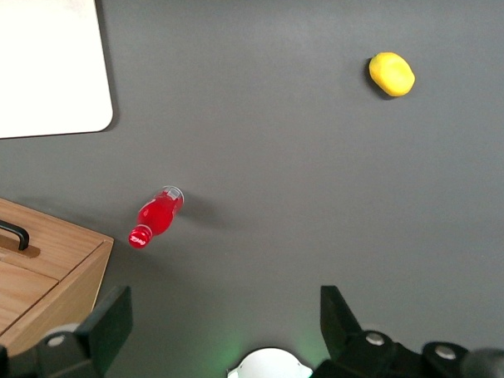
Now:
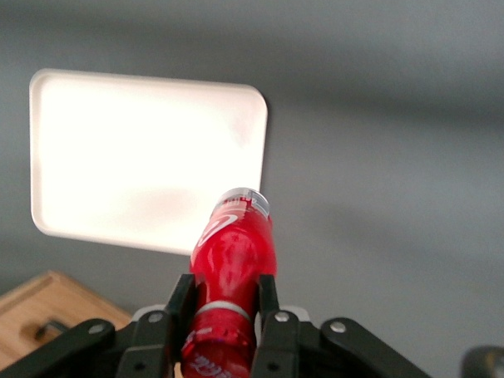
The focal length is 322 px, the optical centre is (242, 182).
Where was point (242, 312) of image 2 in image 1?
moved
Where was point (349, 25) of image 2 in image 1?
out of view
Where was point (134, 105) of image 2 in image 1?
out of view
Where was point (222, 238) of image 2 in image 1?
moved
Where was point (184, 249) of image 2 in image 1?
[52, 130]
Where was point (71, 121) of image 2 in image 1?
out of view
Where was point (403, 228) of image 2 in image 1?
[234, 72]
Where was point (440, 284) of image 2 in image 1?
[276, 118]
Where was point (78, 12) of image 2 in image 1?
out of view
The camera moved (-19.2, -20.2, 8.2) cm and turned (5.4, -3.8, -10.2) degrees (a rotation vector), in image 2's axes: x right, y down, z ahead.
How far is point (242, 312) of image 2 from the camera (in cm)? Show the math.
Same point in image 1: it moved, so can't triangulate
Depth ≈ 12.7 cm
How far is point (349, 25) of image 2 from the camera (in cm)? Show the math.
Same point in image 1: out of view, so can't triangulate
Depth ≈ 44.7 cm
